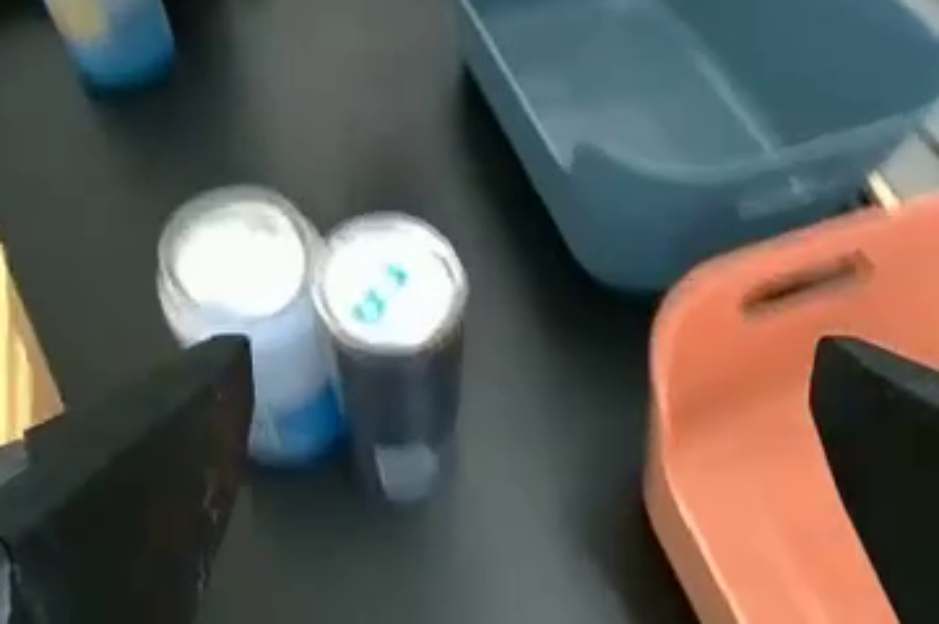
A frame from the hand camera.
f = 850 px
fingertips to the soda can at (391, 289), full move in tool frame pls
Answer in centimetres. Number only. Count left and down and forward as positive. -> +3.1, +6.6, +16.9
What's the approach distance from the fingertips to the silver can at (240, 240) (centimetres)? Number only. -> 19.9
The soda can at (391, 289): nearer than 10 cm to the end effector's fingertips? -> Nope.
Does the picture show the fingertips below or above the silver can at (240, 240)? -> Below.
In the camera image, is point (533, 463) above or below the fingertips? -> Below.
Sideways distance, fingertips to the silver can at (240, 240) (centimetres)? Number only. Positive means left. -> +8.9
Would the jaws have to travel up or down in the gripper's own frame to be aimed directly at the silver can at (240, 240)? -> down
